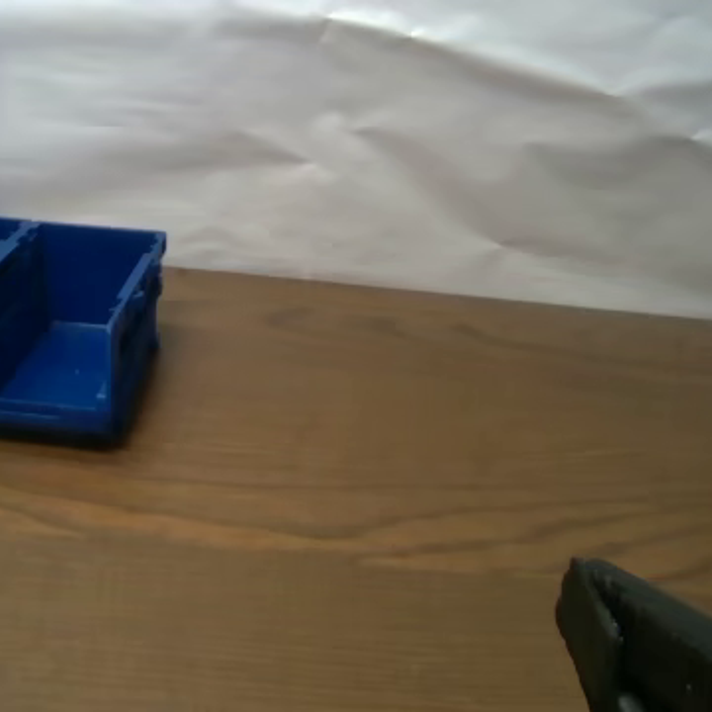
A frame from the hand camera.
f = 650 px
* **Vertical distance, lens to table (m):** 0.243
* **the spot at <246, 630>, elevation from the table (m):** 0.000
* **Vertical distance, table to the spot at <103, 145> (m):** 0.108
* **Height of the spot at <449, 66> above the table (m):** 0.196
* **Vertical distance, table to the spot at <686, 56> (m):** 0.219
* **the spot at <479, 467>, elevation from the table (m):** 0.000
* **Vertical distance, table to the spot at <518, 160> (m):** 0.130
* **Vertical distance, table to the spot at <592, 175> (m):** 0.124
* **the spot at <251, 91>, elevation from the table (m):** 0.163
